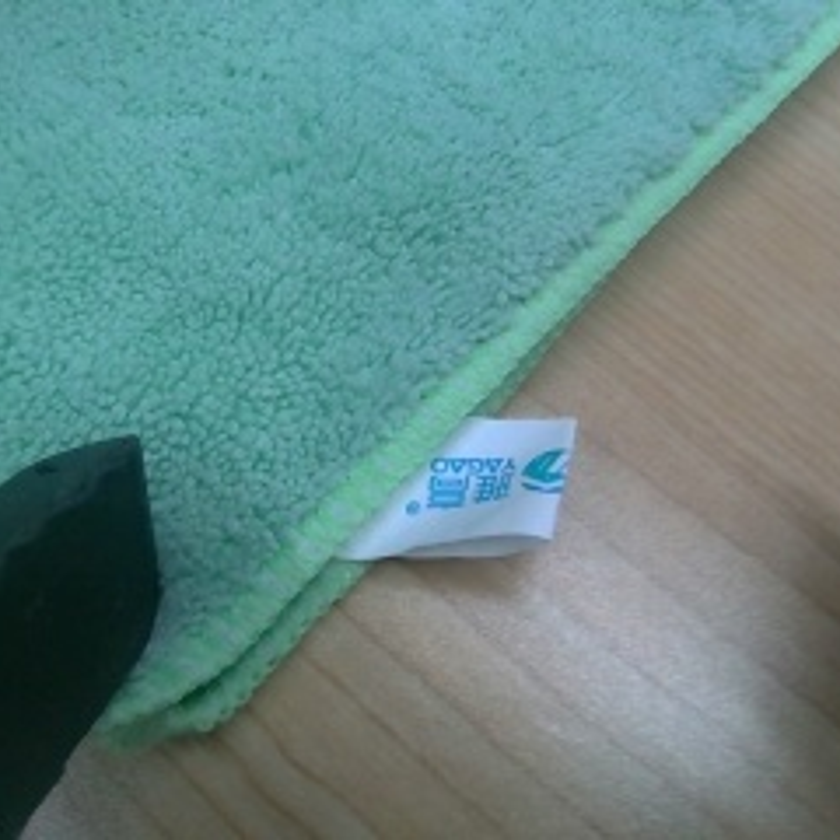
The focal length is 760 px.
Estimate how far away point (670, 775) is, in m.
0.092
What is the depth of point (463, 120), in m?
0.119
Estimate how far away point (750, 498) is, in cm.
10.6
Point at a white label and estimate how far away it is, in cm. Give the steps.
Pixel: (474, 491)
Opposite edges: (456, 432), (460, 555)
Apparent size = √((460 − 456)² + (555 − 432)²) = 123 px
Physical size ≈ 1.6 cm
Depth = focal length × physical size ÷ apparent size = 760 × 1.6 ÷ 123 = 9.9 cm
